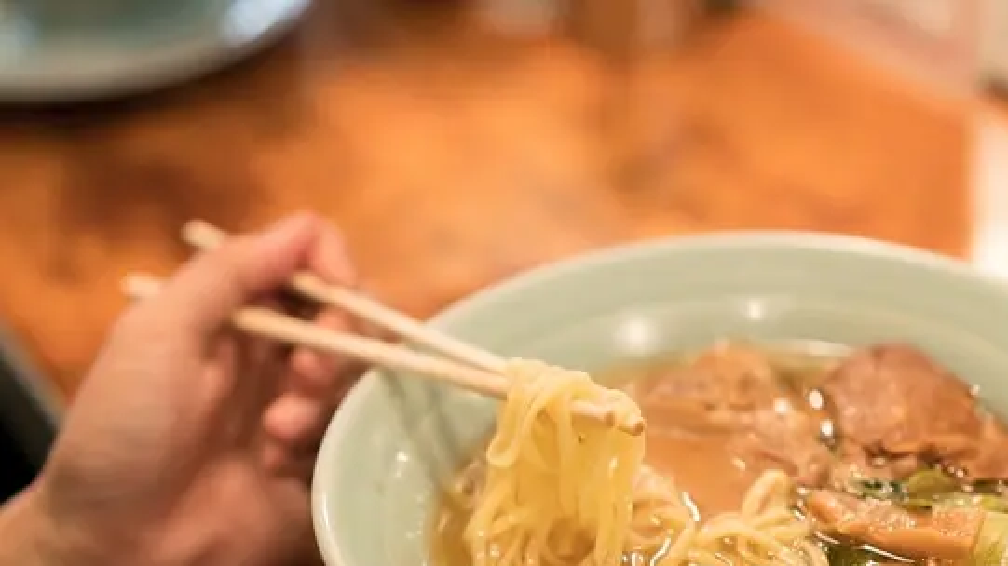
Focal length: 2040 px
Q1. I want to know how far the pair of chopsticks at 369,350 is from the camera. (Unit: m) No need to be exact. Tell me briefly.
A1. The pair of chopsticks at 369,350 is at a depth of 0.53 m.

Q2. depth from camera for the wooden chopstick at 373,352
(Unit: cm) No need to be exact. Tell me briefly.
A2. The range from the camera to the wooden chopstick at 373,352 is 53 cm.

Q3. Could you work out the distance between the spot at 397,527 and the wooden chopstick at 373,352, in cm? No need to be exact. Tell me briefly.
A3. distance from the spot at 397,527 to the wooden chopstick at 373,352 is roughly 5 cm

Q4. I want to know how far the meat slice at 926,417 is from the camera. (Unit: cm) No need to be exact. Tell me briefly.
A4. Along the camera's viewing axis, the meat slice at 926,417 is 55 cm out.

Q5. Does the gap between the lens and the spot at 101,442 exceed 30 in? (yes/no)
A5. no

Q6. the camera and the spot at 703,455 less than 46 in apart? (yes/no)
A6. yes

